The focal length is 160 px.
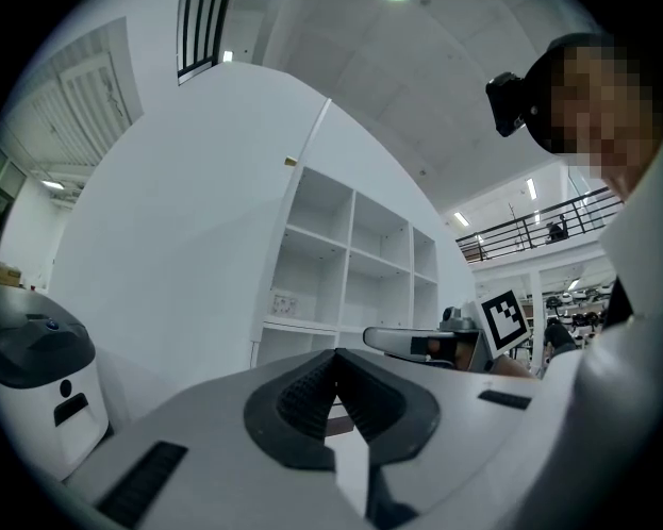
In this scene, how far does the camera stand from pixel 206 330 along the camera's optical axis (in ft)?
1.73

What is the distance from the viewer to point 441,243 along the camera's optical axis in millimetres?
1540

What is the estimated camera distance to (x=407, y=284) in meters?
0.79

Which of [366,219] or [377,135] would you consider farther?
[377,135]

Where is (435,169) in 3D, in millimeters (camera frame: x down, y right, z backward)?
(-2844, 3100, -3886)

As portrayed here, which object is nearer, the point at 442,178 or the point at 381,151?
the point at 381,151

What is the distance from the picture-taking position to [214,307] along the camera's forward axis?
0.56 meters

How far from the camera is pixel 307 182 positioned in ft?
2.35

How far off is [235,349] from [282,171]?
94.1 centimetres

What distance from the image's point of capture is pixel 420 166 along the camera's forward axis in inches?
156.77

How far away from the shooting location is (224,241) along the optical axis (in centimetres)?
63.1

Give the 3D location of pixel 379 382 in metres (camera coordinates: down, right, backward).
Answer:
(0.056, 0.023, -0.065)

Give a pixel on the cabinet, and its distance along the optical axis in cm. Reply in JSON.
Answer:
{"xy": [344, 274], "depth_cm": 60.7}

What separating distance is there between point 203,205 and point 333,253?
0.66 metres

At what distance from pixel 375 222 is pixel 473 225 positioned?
20.365 feet

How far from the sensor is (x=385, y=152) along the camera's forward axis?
4.870 feet

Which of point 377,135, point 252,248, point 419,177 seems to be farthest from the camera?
point 419,177

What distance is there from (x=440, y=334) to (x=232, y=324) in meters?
0.70
